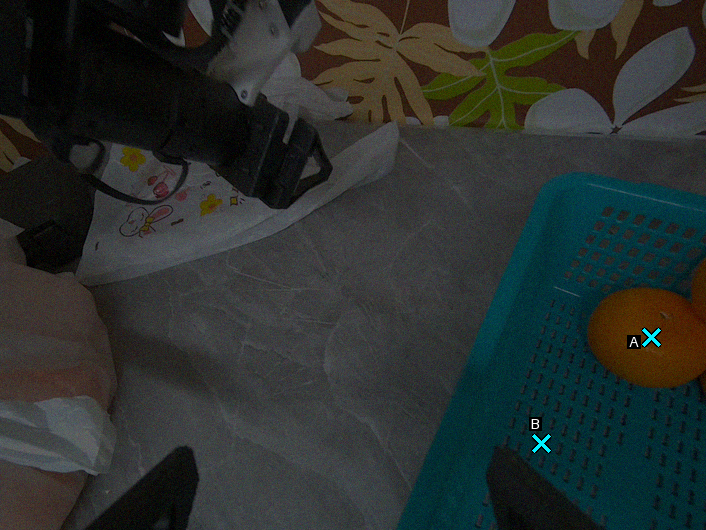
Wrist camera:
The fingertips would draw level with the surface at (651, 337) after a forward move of 0.136 meters.
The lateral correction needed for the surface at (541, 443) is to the right.
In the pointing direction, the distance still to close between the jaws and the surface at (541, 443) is 0.116 meters.
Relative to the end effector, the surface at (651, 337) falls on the right.
